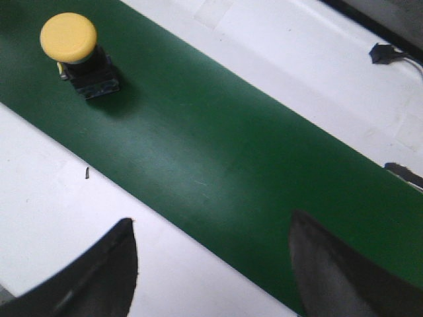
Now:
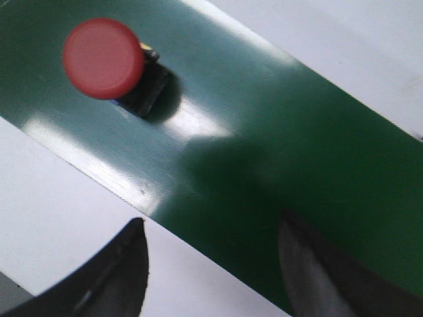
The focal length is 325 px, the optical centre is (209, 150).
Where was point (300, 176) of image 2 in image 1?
[293, 191]
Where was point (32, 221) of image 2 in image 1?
[54, 246]
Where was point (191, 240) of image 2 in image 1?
[208, 244]
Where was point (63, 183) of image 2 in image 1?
[87, 211]
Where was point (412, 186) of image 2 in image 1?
[378, 199]
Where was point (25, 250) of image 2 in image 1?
[44, 274]
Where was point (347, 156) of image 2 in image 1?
[327, 176]
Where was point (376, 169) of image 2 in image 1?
[349, 186]
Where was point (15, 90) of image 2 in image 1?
[70, 122]
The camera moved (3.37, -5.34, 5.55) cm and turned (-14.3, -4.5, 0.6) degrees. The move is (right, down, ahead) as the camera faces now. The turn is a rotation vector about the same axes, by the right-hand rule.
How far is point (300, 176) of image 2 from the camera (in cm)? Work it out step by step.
Same point in image 1: (293, 191)
Lens distortion: small
With the camera's turn undone = (293, 191) rotated by (14.3, 4.5, -0.6) degrees = (321, 108)
Shift in y = 108 - 176 = -68 px
Pixels from centre = 108 - 150 = -42 px
Depth = (focal length * move down - pixels from centre * move ahead) / shift = (325 * (-5.34) - (-42) * 5.55) / (-68) = (-1735.5 - (-233.1)) / (-68) = -1502.4 / (-68) = 22.1 cm
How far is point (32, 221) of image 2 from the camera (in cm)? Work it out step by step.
Same point in image 1: (54, 246)
Lens distortion: small
With the camera's turn undone = (54, 246) rotated by (14.3, 4.5, -0.6) degrees = (90, 162)
Shift in y = 162 - 221 = -59 px
Pixels from centre = 162 - 150 = 12 px
Depth = (focal length * move down - pixels from centre * move ahead) / shift = (325 * (-5.34) - 12 * 5.55) / (-59) = (-1735.5 - 66.6) / (-59) = -1802.1 / (-59) = 30.5 cm
